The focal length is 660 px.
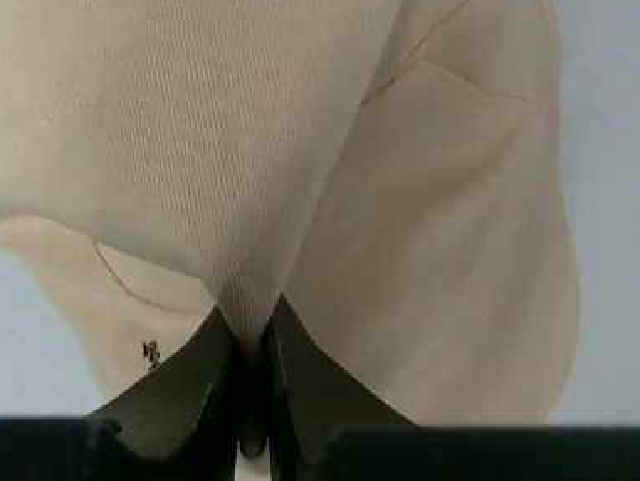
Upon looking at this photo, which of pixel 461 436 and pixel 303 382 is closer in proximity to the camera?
pixel 461 436

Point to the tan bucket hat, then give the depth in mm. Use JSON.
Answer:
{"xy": [220, 71], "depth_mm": 132}

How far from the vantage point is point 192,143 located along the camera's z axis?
5.14 inches

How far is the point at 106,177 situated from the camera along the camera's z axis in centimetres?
13.2

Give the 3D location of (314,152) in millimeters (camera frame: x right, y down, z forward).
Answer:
(-1, -19, 142)

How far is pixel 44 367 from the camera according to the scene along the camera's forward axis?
15.38 inches

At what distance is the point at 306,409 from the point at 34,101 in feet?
0.309

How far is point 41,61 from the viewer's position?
13.6 cm

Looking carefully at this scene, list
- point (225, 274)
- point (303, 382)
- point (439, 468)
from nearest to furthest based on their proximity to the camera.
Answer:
point (439, 468)
point (303, 382)
point (225, 274)

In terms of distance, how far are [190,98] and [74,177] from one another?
3.0cm

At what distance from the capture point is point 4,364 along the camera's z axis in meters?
0.391

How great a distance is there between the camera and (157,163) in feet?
0.428

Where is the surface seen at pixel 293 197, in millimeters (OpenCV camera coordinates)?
(-6, -9, 139)

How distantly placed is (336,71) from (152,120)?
42 mm

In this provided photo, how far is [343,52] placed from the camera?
144 mm

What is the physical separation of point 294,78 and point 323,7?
1.8cm

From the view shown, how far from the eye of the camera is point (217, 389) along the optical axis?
93mm

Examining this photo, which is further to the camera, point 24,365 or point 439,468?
point 24,365
